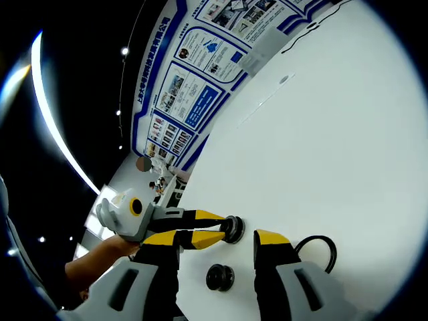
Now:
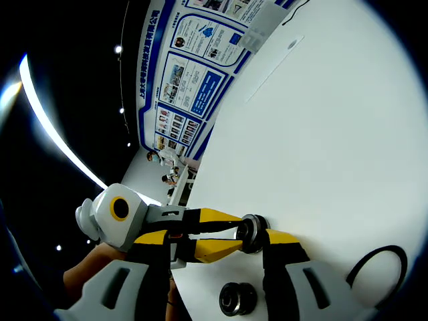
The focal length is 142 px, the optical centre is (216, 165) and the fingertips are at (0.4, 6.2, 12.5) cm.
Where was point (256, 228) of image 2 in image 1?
[235, 225]
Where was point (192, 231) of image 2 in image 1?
[189, 224]
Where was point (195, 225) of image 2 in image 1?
[192, 220]
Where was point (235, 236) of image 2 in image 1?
[219, 229]
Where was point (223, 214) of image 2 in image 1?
[212, 214]
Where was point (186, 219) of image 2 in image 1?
[185, 217]
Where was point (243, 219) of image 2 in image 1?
[226, 219]
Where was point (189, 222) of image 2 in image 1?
[187, 219]
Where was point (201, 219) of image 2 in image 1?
[196, 217]
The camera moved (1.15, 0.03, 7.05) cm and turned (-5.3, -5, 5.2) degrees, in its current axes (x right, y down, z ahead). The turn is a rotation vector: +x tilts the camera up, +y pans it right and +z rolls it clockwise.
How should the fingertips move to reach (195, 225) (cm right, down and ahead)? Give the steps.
In image 1: (192, 220)
Lens distortion: small
Without the rotation = (192, 220) rotated by (5.3, 5, -5.2) degrees = (209, 206)
Disparity in y = 206 - 225 = -19 px
Pixels from centre = 206 - 165 = 41 px
Depth = (focal length * move down - pixels from centre * move ahead) / disparity = (142 * 0.03 - 41 * 7.05) / (-19) = (4.26 - 289.05) / (-19) = -284.79 / (-19) = 15.0 cm
Right of the camera ≈ -2.4 cm
Down from the camera ≈ 6.7 cm
From the fingertips = (right, down, depth) - fingertips = (-2.4, 6.7, 15.0) - (0.4, 6.2, 12.5) = (-2.8, 0.5, 2.5) cm
Would the fingertips close on that exact spot? no
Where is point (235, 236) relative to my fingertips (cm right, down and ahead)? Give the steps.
In image 1: (219, 229)
Lens distortion: small
Without the rotation = (219, 229) rotated by (5.3, 5, -5.2) degrees = (236, 213)
Disparity in y = 213 - 236 = -23 px
Pixels from centre = 213 - 165 = 48 px
Depth = (focal length * move down - pixels from centre * move ahead) / disparity = (142 * 0.03 - 48 * 7.05) / (-23) = (4.26 - 338.4) / (-23) = -334.14 / (-23) = 14.5 cm
Right of the camera ≈ 2.1 cm
Down from the camera ≈ 8.0 cm
From the fingertips = (right, down, depth) - fingertips = (2.1, 8.0, 14.5) - (0.4, 6.2, 12.5) = (1.7, 1.8, 2.0) cm
Would the fingertips close on that exact spot? no
